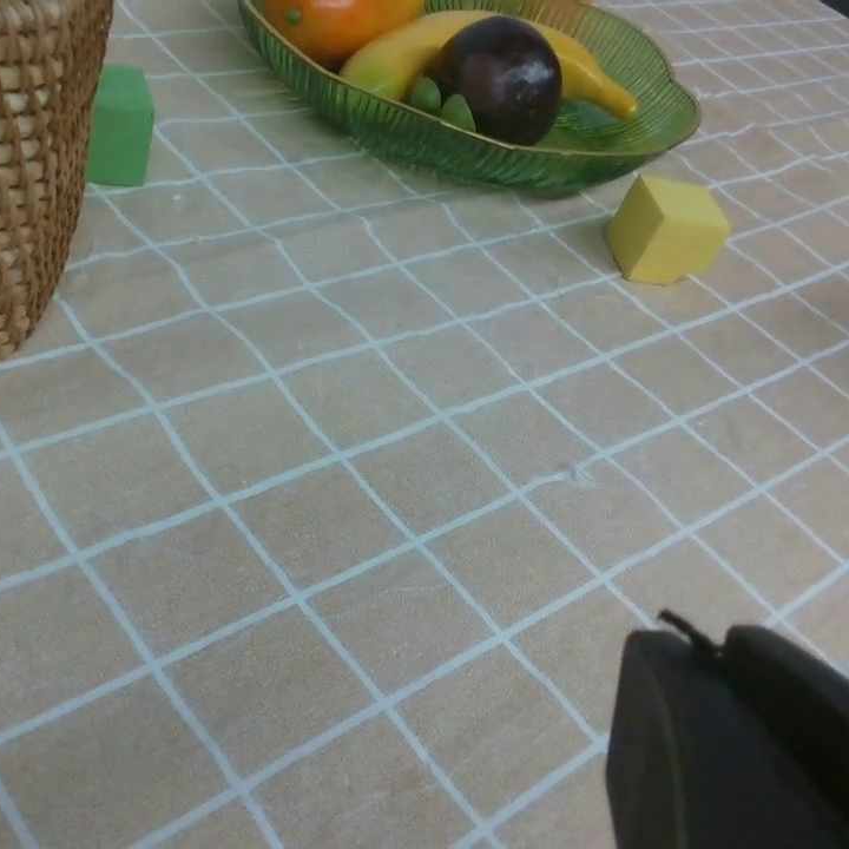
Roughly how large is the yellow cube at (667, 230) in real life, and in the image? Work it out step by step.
Actual size ≈ 5.3 cm
Edges: (637, 282), (695, 185)
Size in the image = √((695 − 637)² + (282 − 185)²) = 113 px
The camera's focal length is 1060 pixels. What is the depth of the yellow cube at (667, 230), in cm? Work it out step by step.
Depth = focal length × actual size / size in the image = 1060 × 5.3 / 113 = 49.7 cm
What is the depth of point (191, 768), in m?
0.259
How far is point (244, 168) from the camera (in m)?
0.488
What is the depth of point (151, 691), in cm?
27.2
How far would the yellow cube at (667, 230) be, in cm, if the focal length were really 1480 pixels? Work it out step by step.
Depth = focal length × actual size / size in the image = 1480 × 5.3 / 113 = 69.4 cm
